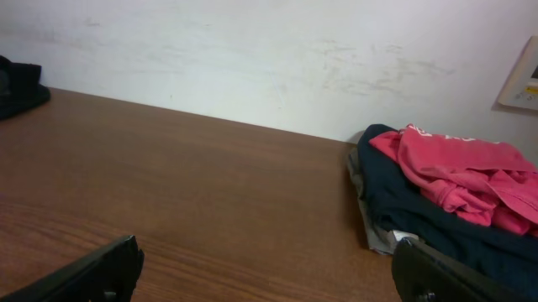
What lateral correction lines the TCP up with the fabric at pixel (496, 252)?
Right: 0.245 metres
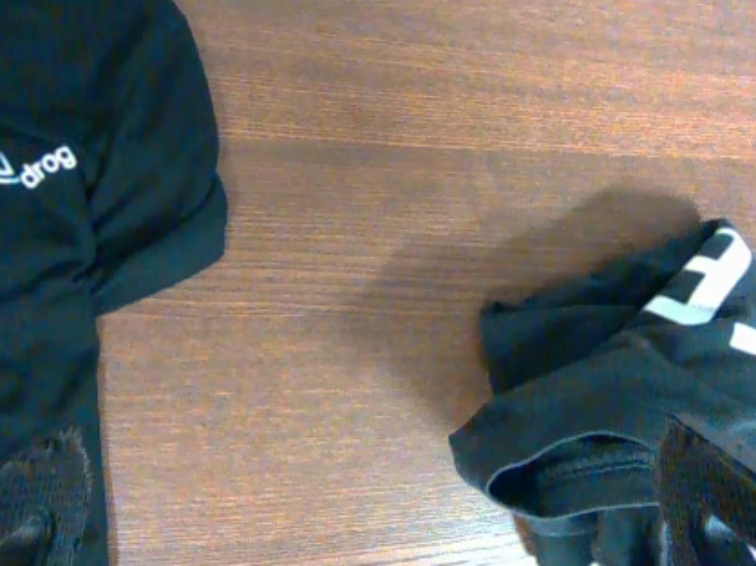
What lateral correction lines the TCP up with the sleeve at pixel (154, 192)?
Left: 0.120 metres
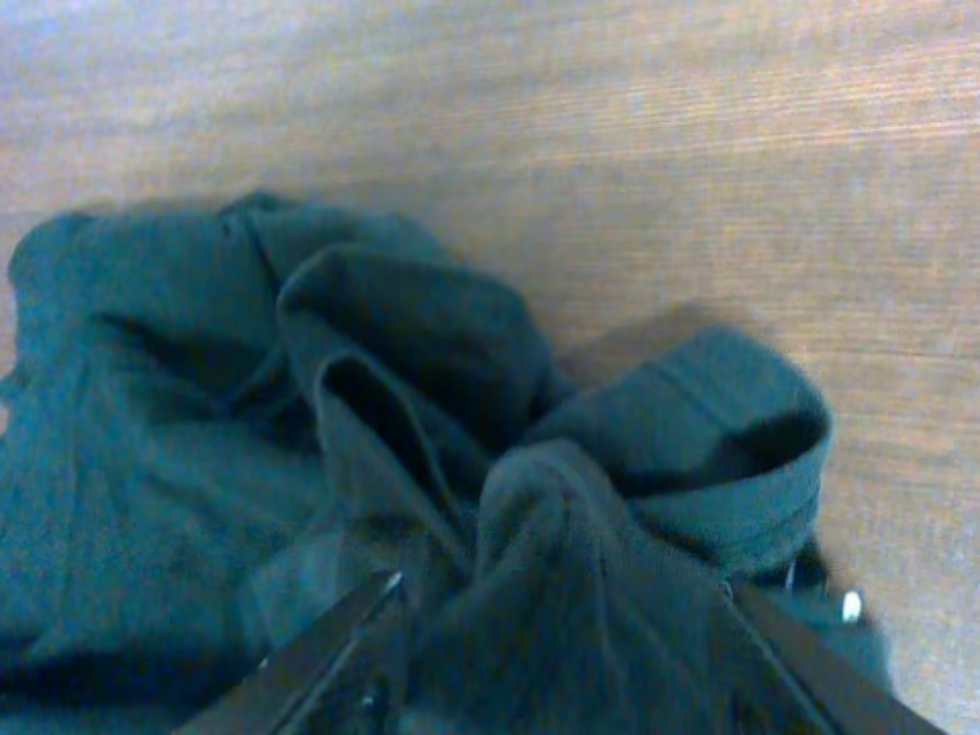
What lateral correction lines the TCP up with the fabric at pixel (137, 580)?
Left: 0.148 metres
